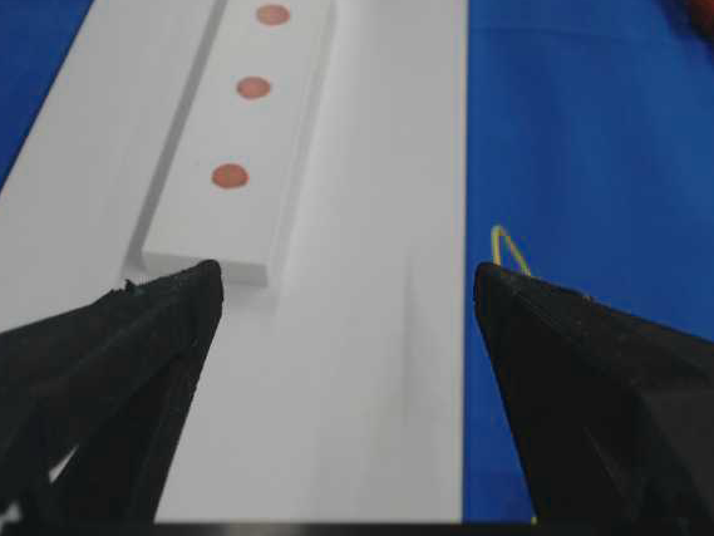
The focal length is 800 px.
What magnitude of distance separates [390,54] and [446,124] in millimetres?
66

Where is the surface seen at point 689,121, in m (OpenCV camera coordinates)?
(0.180, -0.079, 0.433)

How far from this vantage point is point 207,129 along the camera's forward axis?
403mm

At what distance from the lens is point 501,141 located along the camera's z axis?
16.41 inches

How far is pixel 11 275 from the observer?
1.136 feet

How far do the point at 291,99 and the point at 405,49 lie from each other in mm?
89

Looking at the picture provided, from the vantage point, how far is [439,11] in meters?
0.49

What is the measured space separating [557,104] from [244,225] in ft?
0.62

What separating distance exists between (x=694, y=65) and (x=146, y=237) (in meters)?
0.33

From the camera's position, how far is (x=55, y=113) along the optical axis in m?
0.41

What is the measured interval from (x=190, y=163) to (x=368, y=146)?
0.09 metres

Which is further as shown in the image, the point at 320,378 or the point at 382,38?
the point at 382,38

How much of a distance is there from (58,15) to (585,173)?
318 mm

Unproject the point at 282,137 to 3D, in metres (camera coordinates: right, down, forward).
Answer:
(-0.037, -0.065, 0.397)

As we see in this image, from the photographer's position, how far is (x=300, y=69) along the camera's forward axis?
16.87 inches

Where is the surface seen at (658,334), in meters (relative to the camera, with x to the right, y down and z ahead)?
(0.039, 0.009, 0.103)

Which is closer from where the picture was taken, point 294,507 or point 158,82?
point 294,507

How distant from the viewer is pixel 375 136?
16.58 inches

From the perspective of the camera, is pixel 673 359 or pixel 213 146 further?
pixel 213 146

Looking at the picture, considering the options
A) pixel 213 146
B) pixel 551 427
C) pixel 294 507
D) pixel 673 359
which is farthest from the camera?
pixel 213 146

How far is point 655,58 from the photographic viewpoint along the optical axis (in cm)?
46.8

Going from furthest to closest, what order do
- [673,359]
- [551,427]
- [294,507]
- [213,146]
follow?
[213,146], [294,507], [551,427], [673,359]

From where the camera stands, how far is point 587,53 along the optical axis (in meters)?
0.47
